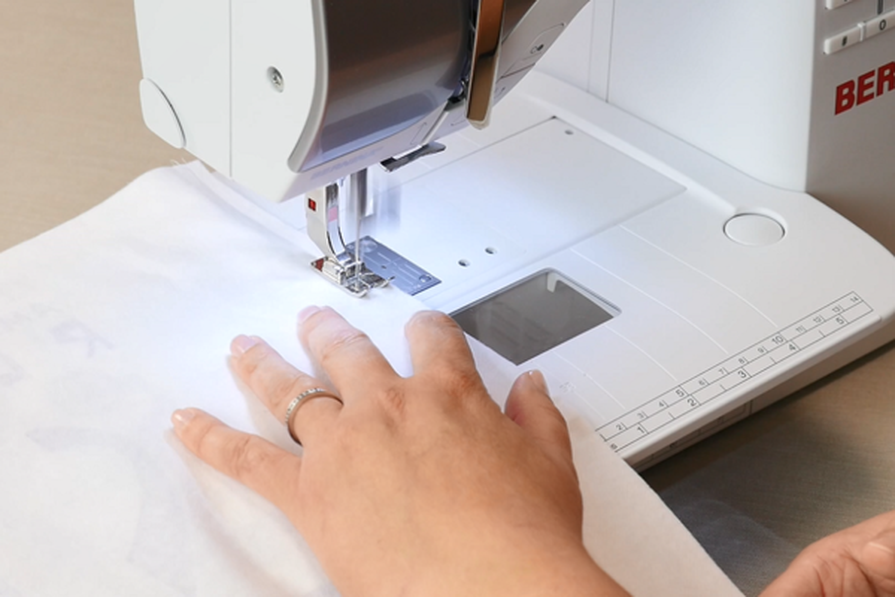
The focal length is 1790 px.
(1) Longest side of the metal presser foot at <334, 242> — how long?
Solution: My estimate is 4.5 cm.
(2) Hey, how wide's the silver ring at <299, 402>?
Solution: Close to 1.8 cm.
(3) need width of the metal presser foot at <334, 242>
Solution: About 1.8 cm.
